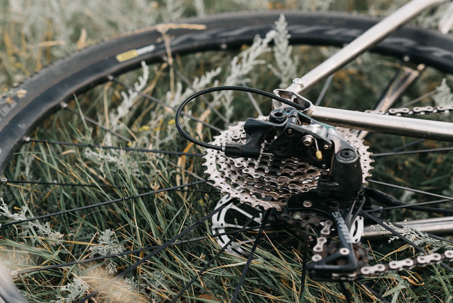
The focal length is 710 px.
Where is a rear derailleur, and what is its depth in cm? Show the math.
Location: (326, 193)
Opposite edges: (276, 109), (358, 274)
Span in the image = sqrt((358 - 276)^2 + (274 - 109)^2) = 184 px
Actual span ≈ 15.7 cm
Depth = focal length * actual span / span in the image = 710 * 15.7 / 184 = 60.6 cm
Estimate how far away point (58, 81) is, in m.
0.807
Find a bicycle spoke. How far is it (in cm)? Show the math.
Location: (136, 250)
Opposite edges: (16, 272), (270, 225)
Span in the image = sqrt((270 - 16)^2 + (272 - 225)^2) = 258 px
Actual span ≈ 23.5 cm
Depth = focal length * actual span / span in the image = 710 * 23.5 / 258 = 64.7 cm
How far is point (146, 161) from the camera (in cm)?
77.1
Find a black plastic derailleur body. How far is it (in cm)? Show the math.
Location: (305, 148)
Opposite edges: (245, 124), (360, 172)
Span in the image = sqrt((360 - 245)^2 + (172 - 124)^2) = 125 px
Actual span ≈ 10.7 cm
Depth = focal length * actual span / span in the image = 710 * 10.7 / 125 = 60.8 cm
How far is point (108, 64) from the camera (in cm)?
84.0
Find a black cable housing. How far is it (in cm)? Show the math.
Location: (219, 89)
Opposite edges: (175, 122), (303, 106)
Span in the image = sqrt((303 - 175)^2 + (122 - 106)^2) = 129 px
Actual span ≈ 12.0 cm
Depth = focal length * actual span / span in the image = 710 * 12.0 / 129 = 66.0 cm
